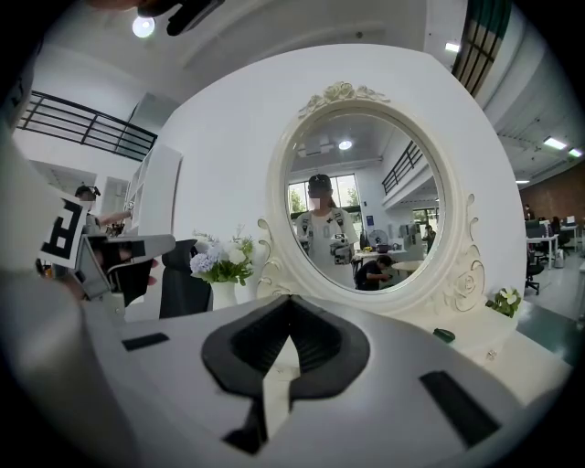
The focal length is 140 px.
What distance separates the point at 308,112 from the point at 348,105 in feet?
0.459

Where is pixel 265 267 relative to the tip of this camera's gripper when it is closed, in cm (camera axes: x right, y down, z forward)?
(-7.0, 5.9, 28.8)

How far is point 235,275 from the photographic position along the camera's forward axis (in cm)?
37.6

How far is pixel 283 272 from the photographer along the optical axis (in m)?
0.372

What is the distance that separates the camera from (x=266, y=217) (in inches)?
15.62

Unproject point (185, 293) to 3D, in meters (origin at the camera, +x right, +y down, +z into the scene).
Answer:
(-0.539, 0.327, 0.560)

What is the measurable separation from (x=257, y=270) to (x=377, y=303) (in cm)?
34.1

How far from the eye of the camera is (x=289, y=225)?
38.6 cm

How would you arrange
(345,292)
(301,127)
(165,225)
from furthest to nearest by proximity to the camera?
(165,225) → (301,127) → (345,292)

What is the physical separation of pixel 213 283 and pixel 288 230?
0.269 metres

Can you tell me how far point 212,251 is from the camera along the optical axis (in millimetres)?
320

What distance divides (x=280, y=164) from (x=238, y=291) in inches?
17.11

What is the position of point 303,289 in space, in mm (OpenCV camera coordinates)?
(32, 160, 349)

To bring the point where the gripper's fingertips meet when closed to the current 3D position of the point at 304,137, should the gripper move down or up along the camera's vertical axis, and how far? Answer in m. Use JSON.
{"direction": "up", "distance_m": 0.360}

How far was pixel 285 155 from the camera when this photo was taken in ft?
1.307

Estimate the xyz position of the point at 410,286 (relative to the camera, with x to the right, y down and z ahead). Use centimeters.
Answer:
(29.1, 14.0, 26.2)

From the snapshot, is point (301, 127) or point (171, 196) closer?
point (301, 127)

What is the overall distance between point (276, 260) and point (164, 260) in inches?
29.79

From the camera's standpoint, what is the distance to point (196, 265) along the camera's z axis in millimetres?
306

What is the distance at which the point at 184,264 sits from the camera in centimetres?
58.3

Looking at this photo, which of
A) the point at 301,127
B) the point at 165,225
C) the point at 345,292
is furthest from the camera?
the point at 165,225

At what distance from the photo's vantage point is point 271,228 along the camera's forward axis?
0.387 metres

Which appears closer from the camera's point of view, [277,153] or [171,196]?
[277,153]

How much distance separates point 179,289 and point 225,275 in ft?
1.696

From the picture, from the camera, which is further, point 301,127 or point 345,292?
point 301,127

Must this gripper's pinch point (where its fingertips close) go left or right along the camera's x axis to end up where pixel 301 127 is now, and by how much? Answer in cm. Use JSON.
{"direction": "right", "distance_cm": 3.8}

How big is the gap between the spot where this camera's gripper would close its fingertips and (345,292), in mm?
272
